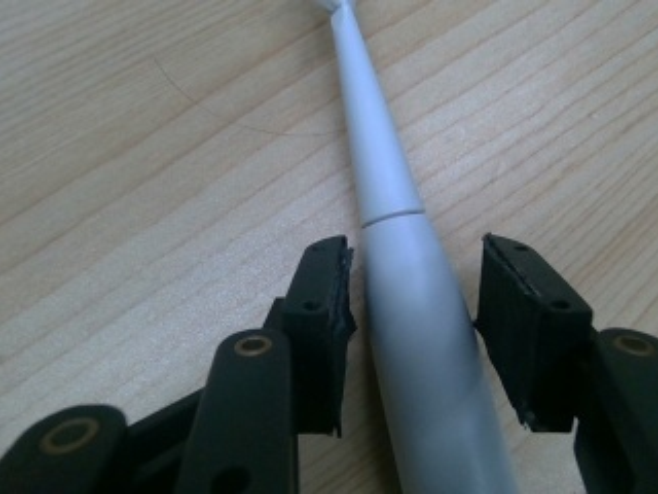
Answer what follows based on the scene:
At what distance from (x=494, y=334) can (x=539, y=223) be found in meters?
0.05

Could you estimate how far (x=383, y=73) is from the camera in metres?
0.13

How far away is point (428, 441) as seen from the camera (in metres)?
0.08

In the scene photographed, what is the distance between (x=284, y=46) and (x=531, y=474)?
0.432 feet

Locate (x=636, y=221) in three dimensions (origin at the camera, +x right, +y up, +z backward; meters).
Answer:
(0.086, 0.007, -0.117)

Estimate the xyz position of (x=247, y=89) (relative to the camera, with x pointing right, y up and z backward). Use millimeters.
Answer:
(-22, 44, -126)

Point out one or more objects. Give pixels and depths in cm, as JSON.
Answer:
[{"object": "toothbrush", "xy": [416, 299], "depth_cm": 8.6}]

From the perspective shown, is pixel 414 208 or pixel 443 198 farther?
pixel 443 198

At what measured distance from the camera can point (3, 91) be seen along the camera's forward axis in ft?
0.42

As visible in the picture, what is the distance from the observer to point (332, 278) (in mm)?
79

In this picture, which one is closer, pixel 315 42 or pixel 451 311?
pixel 451 311

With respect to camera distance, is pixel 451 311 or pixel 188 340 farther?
pixel 188 340

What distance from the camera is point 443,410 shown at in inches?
3.00

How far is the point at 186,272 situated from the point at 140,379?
0.092 ft

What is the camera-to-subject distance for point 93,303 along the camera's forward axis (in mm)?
117

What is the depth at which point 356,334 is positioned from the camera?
0.11 metres

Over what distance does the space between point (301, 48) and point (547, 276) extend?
0.308ft

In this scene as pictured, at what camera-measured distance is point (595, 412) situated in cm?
6.3
